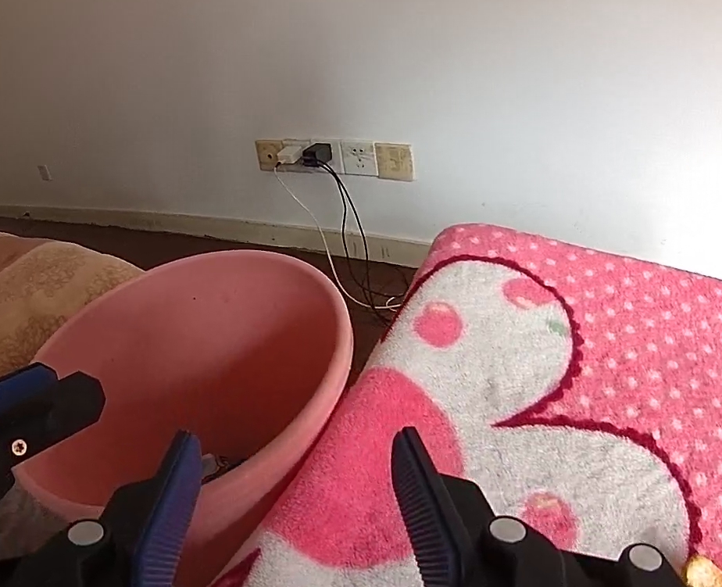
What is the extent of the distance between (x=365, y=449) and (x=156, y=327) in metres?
0.217

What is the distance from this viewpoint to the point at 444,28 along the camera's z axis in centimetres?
82.9

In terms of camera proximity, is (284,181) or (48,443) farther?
(284,181)

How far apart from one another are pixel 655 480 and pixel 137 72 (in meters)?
1.506

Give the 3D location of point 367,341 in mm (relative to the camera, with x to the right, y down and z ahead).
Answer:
(15, 102, 1032)

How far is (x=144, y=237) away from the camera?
1.610m

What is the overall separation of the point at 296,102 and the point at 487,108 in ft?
1.484

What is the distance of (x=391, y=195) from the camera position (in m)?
1.124

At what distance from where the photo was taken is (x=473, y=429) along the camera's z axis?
0.230 m

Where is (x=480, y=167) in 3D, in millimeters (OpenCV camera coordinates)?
(258, -266, 980)

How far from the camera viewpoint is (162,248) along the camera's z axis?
151.8 cm

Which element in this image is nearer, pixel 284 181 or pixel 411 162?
pixel 411 162

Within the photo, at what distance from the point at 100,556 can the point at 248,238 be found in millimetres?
1410

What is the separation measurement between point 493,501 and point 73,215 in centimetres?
216.5

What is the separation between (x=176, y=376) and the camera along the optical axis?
0.372 meters

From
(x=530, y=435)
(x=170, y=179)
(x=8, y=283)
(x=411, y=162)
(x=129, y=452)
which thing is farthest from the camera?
(x=170, y=179)

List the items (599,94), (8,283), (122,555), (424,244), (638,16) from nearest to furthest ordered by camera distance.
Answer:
(122,555) < (8,283) < (638,16) < (599,94) < (424,244)

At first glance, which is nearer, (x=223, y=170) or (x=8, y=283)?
(x=8, y=283)

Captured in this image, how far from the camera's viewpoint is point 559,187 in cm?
92.1

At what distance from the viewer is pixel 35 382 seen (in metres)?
0.154

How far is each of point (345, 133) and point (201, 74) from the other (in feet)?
1.446

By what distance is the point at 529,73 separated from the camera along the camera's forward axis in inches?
31.92

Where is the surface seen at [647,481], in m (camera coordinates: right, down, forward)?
(0.140, 0.086, 0.188)
